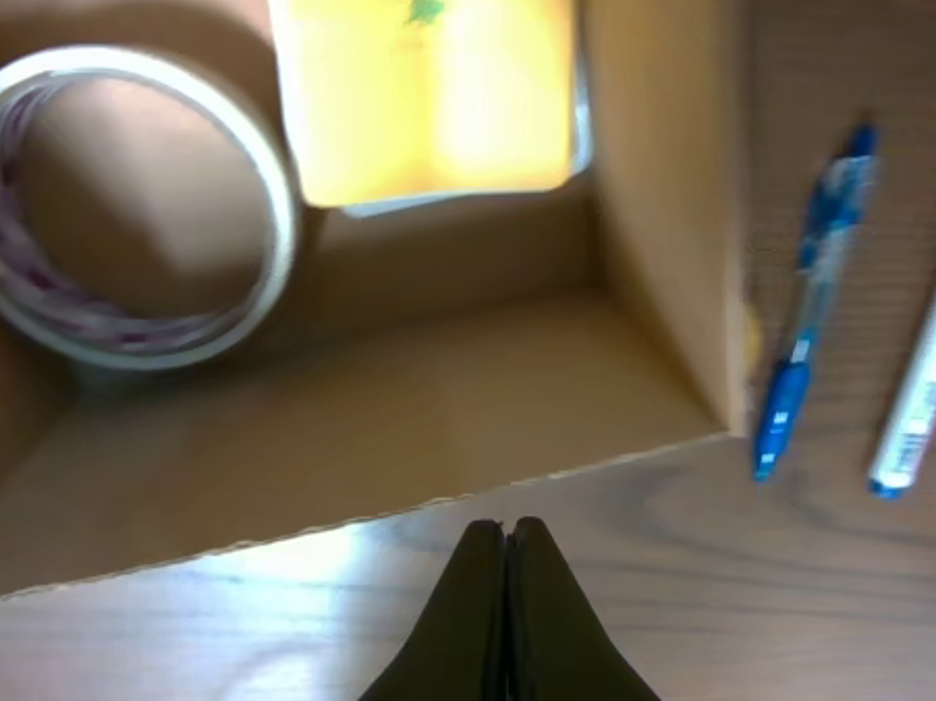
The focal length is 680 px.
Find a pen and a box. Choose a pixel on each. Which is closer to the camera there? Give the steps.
Pen: pixel (845, 181), depth ~ 23.0 cm
Box: pixel (499, 347), depth ~ 20.8 cm
Depths: 20.8 < 23.0
Answer: box
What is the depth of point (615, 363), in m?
0.187
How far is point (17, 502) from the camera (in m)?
0.174
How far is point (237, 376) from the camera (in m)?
0.221
